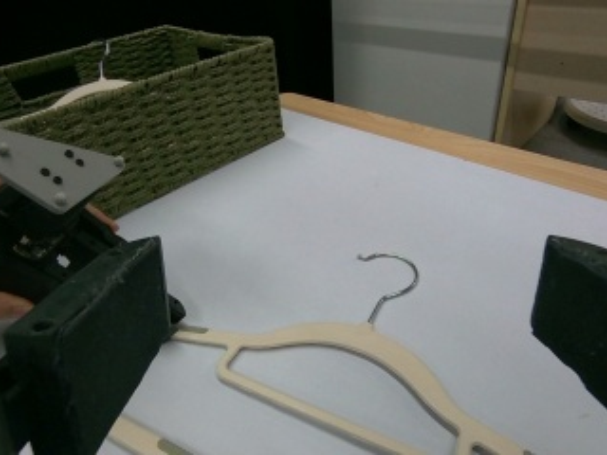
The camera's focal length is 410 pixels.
### Please tell me the depth of pixel x=532, y=247 as seen from the camera. Answer in cm.
32.4 centimetres from the camera.

### What's the as-the-crow-flies distance from pixel x=367, y=25 to pixel x=532, y=247 in cm?
Around 146.9 centimetres, point to point.

### Farther one, pixel x=260, y=436 or pixel x=349, y=46?
pixel x=349, y=46

### So how far away from us is pixel x=272, y=347 in this picture in cm?
About 27.6 centimetres.

### How far is pixel x=260, y=436 from pixel x=207, y=313 in cm?
Best guess: 10.6 centimetres.

### In the actual world, pixel x=272, y=347 is how far from pixel x=349, y=46 in cm?
They're about 161.2 centimetres apart.

